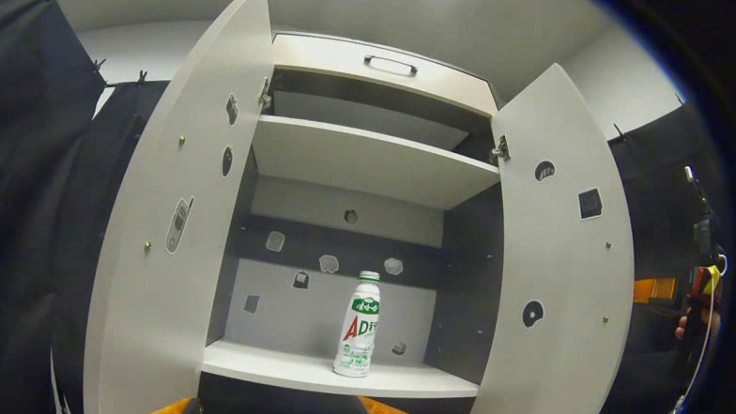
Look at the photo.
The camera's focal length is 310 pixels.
point x=400, y=85 depth: 54 cm
point x=294, y=383 depth: 32 cm
point x=495, y=410 depth: 32 cm
